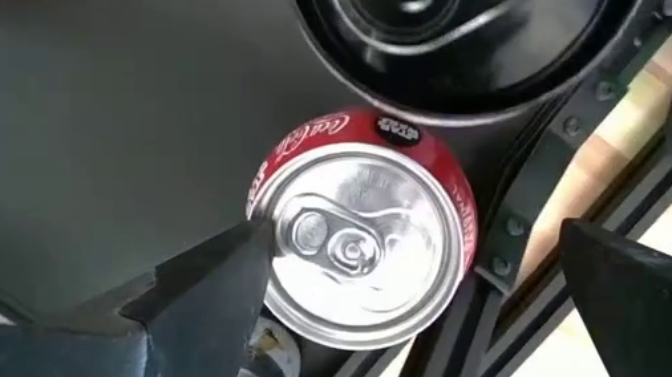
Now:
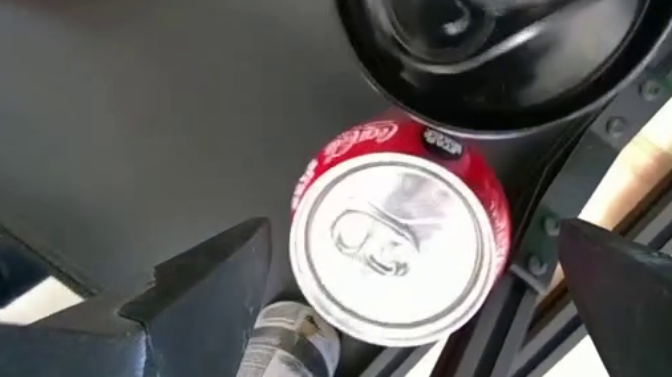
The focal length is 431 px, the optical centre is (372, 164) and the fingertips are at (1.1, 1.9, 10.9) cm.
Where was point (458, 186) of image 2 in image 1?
[422, 175]
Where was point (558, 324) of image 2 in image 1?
[521, 325]
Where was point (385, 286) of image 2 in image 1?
[349, 287]
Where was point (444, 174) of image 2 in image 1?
[405, 162]
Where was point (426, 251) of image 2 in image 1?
[392, 246]
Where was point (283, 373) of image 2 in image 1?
out of view
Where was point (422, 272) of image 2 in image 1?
[388, 270]
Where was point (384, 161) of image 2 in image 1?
[339, 152]
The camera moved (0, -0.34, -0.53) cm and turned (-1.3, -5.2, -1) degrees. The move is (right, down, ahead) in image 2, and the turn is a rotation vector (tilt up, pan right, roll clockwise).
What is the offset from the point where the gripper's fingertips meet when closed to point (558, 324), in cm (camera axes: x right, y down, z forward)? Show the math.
In image 1: (521, 325)
Lens distortion: small
Corrected for the turn = (521, 325) rotated by (1.3, 5.2, 1) degrees = (562, 323)
Shift in x = 562 − 558 = 4 px, too small to triangulate
Estimated depth ≈ 22.8 cm
Right of the camera = (x − centre x) × depth / focal length = (558 − 372) × 22.8 / 431 = 9.8 cm
Down from the camera = (y − centre y) × depth / focal length = (324 − 164) × 22.8 / 431 = 8.5 cm
Offset = (right, down, depth) − fingertips = (9.8, 8.5, 22.8) − (1.1, 1.9, 10.9) = (8.7, 6.6, 11.9) cm
If I closed now, would that point be between the fingertips? no
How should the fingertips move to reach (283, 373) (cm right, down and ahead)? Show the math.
In image 1: out of view, so can't triangulate
Estimated depth ≈ 20.4 cm
Right of the camera = (x − centre x) × depth / focal length = (283 − 372) × 20.4 / 431 = -4.2 cm
Down from the camera = (y − centre y) × depth / focal length = (373 − 164) × 20.4 / 431 = 9.9 cm
Offset = (right, down, depth) − fingertips = (-4.2, 9.9, 20.4) − (1.1, 1.9, 10.9) = (-5.3, 8.0, 9.5) cm
If I closed now, would that point be between the fingertips? no
